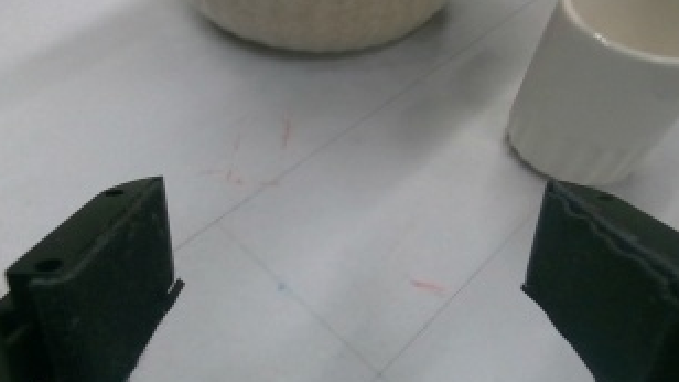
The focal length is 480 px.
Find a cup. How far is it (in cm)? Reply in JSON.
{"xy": [629, 80], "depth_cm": 16.8}
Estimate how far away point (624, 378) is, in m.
0.079
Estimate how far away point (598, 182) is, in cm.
21.1
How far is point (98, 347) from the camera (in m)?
0.075
